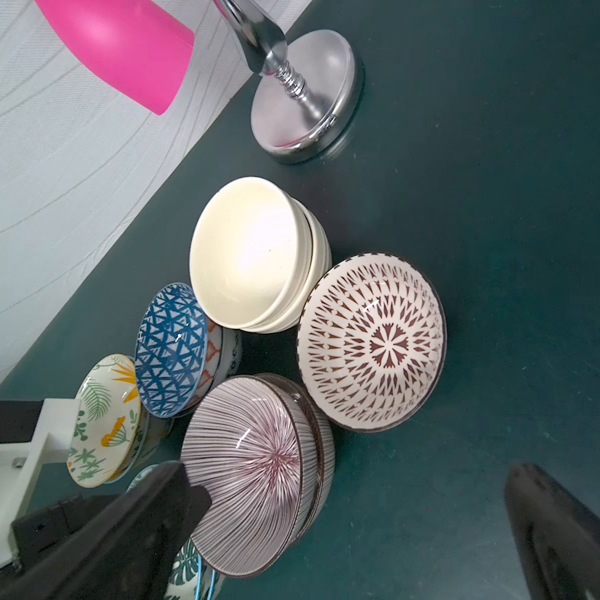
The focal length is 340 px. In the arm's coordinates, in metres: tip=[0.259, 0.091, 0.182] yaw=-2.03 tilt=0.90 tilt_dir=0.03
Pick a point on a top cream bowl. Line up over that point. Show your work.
Top cream bowl: pixel (250, 251)
Where the gripper would land: (461, 441)
Gap right in the picture ≈ -0.163 m
Gap up in the picture ≈ 0.150 m
Picture right, in the arm's axes = (cos(yaw), sin(yaw)) = (cos(-2.03), sin(-2.03)) = (-0.443, -0.896)
Picture up, in the arm's axes = (-sin(yaw), cos(yaw)) = (0.896, -0.443)
Move = gap right * picture right + gap up * picture up = -0.163 * (-0.443, -0.896) + 0.150 * (0.896, -0.443) = (0.207, 0.080) m
Target = tip + move = (0.259, 0.091) + (0.207, 0.080) = (0.466, 0.171) m
Length of the move = sqrt(0.207^2 + 0.080^2) = 0.222 m
Lined up already (within 0.02 m)? 0.222 >= 0.02, so no
